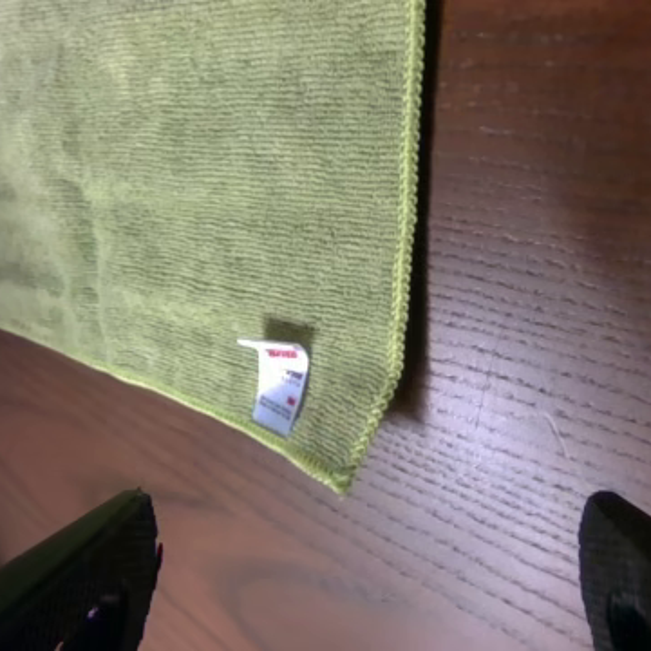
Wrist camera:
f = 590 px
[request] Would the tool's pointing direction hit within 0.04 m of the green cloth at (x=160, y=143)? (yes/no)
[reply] No.
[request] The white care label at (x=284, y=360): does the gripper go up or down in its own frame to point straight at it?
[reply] Down.
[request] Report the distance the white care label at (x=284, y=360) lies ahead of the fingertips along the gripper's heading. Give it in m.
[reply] 0.102 m.
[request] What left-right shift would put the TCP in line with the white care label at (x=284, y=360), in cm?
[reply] Left by 2.6 cm.
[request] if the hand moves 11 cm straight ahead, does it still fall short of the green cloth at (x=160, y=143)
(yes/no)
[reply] Yes.
